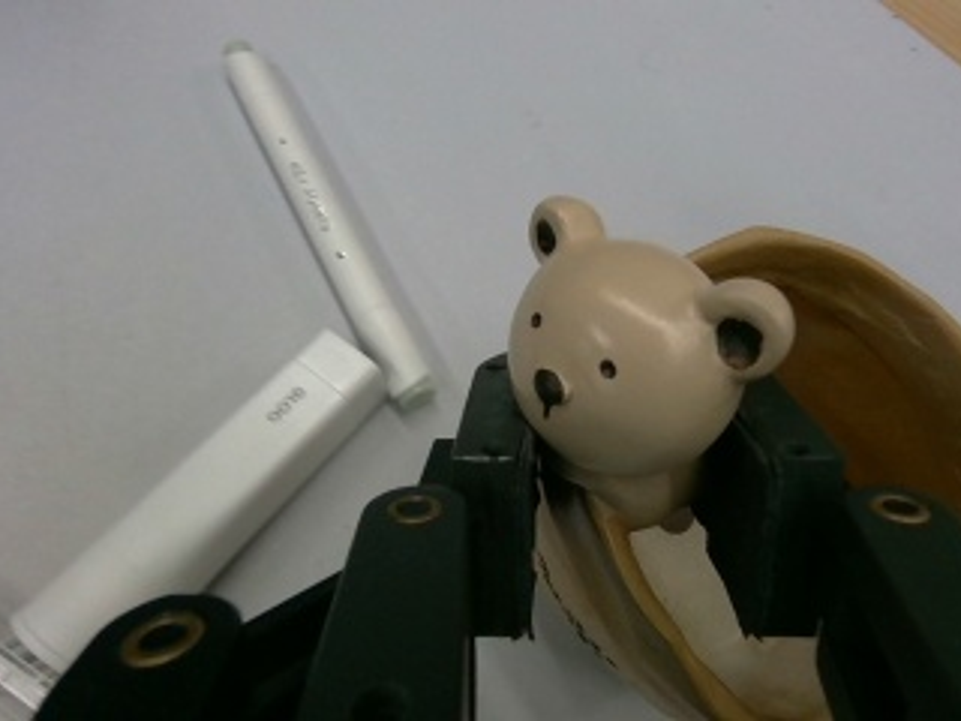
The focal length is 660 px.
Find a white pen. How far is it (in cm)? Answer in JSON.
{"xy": [298, 169], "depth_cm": 19.7}
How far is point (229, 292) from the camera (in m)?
0.189
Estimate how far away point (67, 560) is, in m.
0.153
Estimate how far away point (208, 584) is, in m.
0.154
